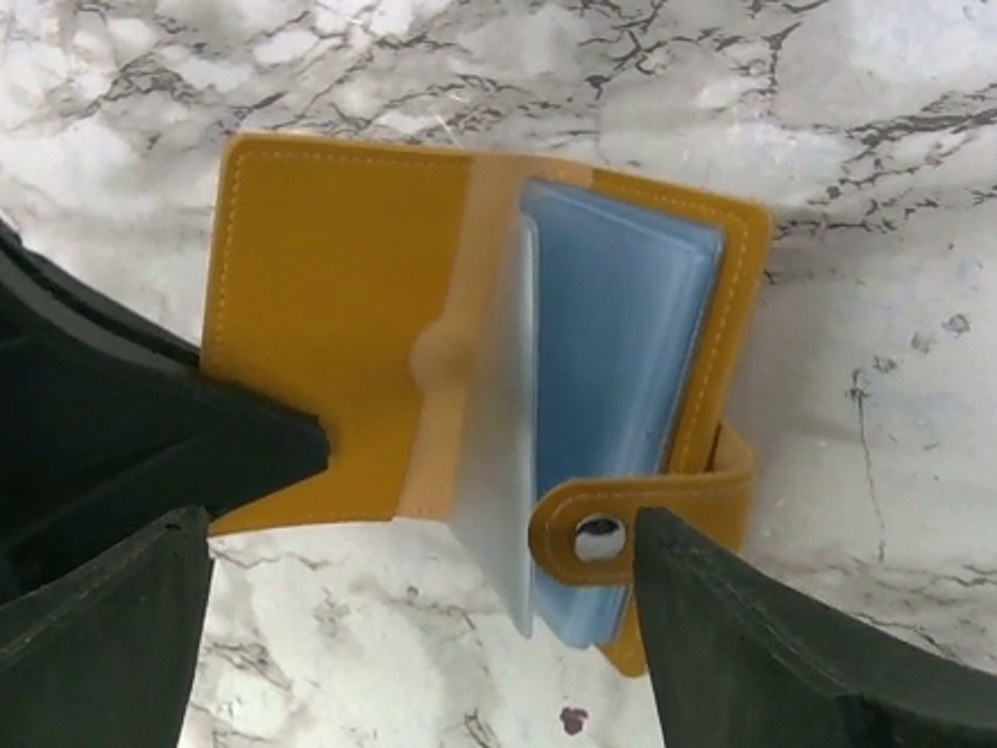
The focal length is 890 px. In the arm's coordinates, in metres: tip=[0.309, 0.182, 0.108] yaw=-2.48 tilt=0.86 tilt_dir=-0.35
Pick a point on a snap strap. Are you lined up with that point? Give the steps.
Snap strap: at (597, 536)
Where the gripper would land if lowered straight down: (555, 465)
Offset right in the image ≈ 0.021 m
Offset up in the image ≈ -0.005 m
Image right, in the arm's axes = (cos(yaw), sin(yaw)) = (cos(-2.48), sin(-2.48)) = (-0.789, -0.614)
Image up, in the arm's axes = (-sin(yaw), cos(yaw)) = (0.614, -0.789)
Move = offset right × image right + offset up × image up = 0.021 × (-0.789, -0.614) + (-0.005) × (0.614, -0.789) = (-0.020, -0.009) m
Target = tip + move = (0.309, 0.182) + (-0.020, -0.009) = (0.289, 0.173) m
Distance to move = √((-0.020)² + (-0.009)²) = 0.022 m
Lined up (within 0.02 m)? 0.022 ≥ 0.02, so no
